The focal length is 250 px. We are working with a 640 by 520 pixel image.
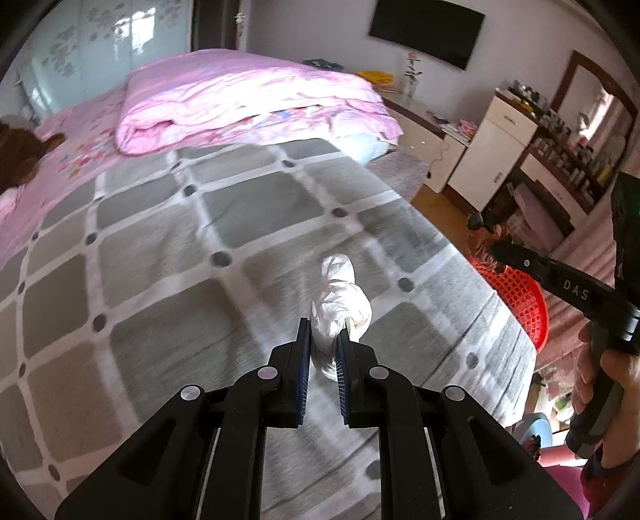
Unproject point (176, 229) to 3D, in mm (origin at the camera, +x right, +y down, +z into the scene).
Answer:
(-134, -36, 202)

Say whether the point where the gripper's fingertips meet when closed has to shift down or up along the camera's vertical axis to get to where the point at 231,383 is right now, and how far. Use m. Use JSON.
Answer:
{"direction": "down", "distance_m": 0.042}

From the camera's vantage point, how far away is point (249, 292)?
0.184 metres

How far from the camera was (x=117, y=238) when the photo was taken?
18.2 cm

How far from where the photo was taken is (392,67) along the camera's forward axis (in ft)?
4.795

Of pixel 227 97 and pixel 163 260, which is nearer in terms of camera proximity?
pixel 163 260

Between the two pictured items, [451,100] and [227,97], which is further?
[451,100]

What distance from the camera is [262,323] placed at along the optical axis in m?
0.172

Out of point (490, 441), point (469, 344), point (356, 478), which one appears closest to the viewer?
point (490, 441)

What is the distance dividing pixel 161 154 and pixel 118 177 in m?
0.078

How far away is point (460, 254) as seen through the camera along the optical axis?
0.854 ft

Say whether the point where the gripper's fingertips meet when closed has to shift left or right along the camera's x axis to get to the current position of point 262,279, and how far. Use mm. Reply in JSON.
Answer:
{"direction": "left", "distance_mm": 45}

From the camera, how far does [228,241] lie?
0.677 feet

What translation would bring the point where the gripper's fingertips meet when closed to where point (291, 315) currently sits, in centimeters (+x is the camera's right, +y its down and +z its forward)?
(-2.1, 0.1, 4.9)

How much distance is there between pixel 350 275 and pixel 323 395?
8.3 centimetres

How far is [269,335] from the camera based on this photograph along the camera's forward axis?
168 millimetres

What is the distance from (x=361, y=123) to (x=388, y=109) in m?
0.893

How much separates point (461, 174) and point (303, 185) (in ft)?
4.578

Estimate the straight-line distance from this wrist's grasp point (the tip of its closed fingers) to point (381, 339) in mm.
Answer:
75

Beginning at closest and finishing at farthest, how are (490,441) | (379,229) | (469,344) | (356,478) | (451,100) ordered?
(490,441) → (356,478) → (469,344) → (379,229) → (451,100)

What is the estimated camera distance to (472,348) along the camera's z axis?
0.629ft

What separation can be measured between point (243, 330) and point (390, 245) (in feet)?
0.531

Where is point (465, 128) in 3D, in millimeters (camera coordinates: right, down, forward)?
(850, -810, 1088)

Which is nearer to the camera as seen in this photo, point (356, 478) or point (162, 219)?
point (356, 478)

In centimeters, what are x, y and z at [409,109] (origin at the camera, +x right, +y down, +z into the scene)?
(57.8, -101.3, 128.2)

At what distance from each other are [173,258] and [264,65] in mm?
1104

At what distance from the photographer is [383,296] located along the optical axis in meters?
0.206
